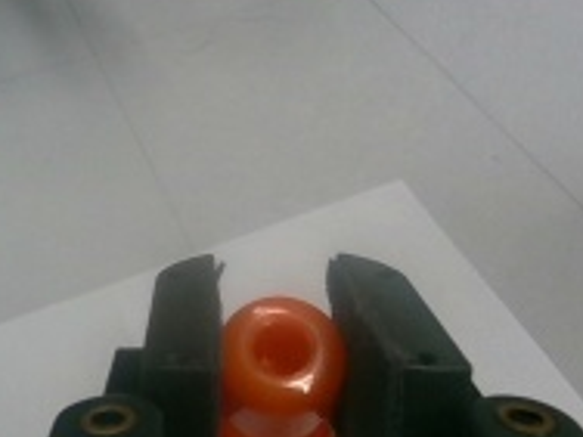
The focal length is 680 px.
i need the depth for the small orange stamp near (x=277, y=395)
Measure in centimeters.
Somewhere near 7.8cm.
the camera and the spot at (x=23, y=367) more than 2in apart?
Yes.
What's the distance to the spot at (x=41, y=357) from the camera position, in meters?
About 0.142m from the camera.
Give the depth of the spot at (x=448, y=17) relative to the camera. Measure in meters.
Roughly 0.228m.
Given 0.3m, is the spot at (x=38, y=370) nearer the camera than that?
Yes.
